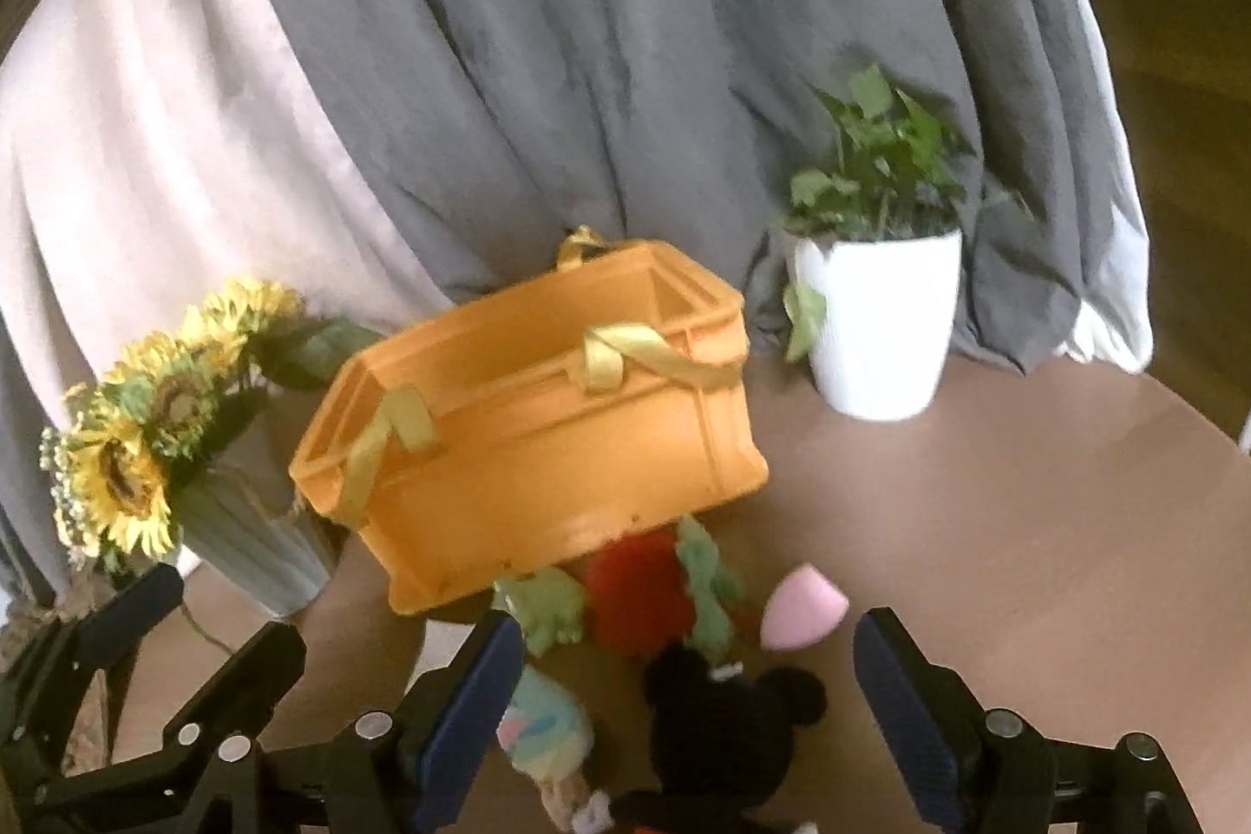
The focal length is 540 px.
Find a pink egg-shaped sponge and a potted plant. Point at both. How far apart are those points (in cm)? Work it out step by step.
Pink egg-shaped sponge: pixel (806, 607), depth ≈ 26.2 cm
Potted plant: pixel (874, 254), depth ≈ 30.7 cm
Offset across the image ≈ 21.5 cm
Depth offset = 30.7 - 26.2 = 4.5 cm
Total distance = sqrt(offset across the image^2 + depth offset^2) = sqrt(21.5^2 + 4.5^2) = 22.0 cm
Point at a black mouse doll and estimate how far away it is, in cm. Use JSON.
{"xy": [719, 732], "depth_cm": 20.3}
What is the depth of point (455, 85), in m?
0.291
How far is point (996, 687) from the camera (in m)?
0.227
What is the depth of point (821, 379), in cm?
42.7
